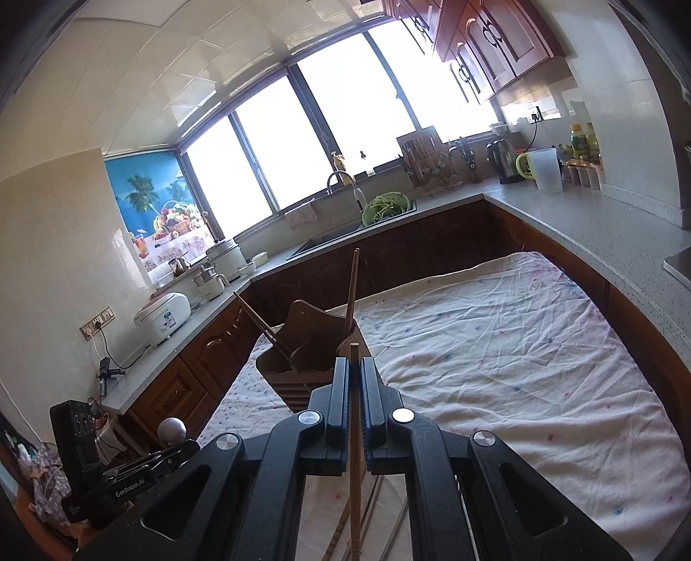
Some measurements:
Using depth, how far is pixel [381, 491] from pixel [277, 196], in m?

approx. 2.225 m

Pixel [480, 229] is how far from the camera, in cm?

approx. 116.8 cm

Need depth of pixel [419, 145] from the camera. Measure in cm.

approx. 137.0 cm

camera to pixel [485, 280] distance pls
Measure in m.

approx. 0.532 m

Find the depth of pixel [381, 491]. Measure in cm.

approx. 24.5 cm

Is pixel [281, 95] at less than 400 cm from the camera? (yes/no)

yes

